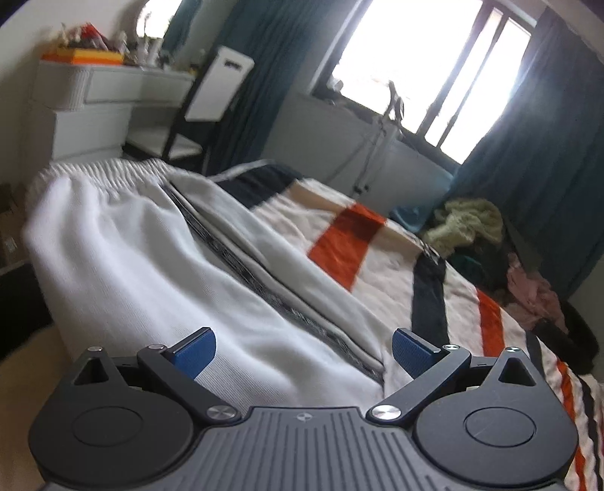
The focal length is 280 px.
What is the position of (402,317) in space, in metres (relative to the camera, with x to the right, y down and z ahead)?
(0.153, 0.091, 0.424)

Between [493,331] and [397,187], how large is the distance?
1.30 meters

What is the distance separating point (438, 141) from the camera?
5.248ft

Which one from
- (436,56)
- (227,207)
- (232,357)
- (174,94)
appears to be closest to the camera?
(232,357)

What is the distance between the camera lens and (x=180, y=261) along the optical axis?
22.4cm

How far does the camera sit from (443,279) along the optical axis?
617 millimetres

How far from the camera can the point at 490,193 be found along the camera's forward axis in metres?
1.41

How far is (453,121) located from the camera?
4.958 feet

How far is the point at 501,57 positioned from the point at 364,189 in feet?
4.77

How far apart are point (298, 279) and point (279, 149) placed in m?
1.70

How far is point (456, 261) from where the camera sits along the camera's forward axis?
1.23m

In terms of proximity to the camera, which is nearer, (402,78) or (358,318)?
(358,318)

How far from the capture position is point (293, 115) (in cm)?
171.3

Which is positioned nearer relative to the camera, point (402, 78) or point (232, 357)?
point (232, 357)

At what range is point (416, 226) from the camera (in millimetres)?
1498

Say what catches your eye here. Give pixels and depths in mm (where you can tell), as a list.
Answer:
- chair (211,98): 1117 mm
- striped bedspread (385,272): 517 mm
- window (427,68)
- white dresser (94,98): 656 mm

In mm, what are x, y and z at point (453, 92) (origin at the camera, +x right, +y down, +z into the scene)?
(978, -1122, 1443)

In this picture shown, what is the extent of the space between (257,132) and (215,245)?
5.555ft
